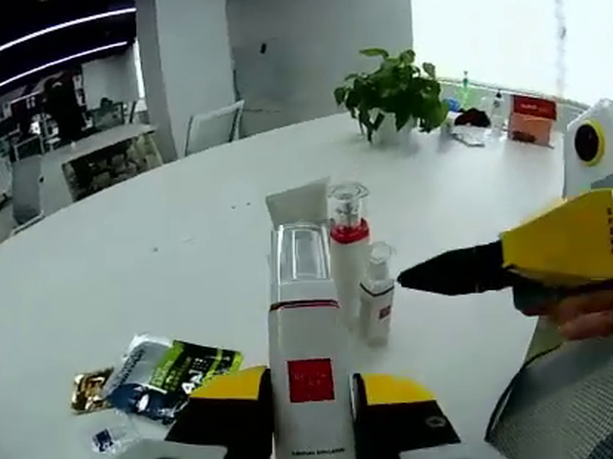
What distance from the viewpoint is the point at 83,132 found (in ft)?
10.005

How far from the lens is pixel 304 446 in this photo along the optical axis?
0.085 meters

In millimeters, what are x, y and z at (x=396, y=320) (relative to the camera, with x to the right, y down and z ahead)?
(111, 114, 369)

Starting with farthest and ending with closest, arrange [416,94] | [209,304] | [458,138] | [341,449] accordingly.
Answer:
[458,138] → [416,94] → [209,304] → [341,449]

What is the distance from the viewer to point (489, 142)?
3.394 feet

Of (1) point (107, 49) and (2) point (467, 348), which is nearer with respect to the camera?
(2) point (467, 348)

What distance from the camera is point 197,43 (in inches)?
95.88

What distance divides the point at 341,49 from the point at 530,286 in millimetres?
2981

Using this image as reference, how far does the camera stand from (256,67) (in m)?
3.373

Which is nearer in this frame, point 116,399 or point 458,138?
point 116,399

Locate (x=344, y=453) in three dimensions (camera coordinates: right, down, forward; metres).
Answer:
(0.012, 0.074, 0.084)

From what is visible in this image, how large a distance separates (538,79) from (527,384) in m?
2.322

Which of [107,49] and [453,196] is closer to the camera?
[453,196]

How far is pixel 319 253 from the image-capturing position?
13.1 cm

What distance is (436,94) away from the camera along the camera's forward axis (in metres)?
0.922

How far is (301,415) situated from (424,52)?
2.719 metres

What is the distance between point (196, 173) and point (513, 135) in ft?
4.184

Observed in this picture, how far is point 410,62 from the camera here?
0.996 meters

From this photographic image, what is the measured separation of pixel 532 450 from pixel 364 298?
0.247 meters

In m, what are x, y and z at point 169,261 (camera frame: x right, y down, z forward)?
(-0.247, 0.057, 0.525)

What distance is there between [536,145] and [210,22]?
285.9cm

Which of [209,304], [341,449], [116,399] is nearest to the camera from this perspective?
[341,449]

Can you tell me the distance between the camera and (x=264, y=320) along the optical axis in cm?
39.1
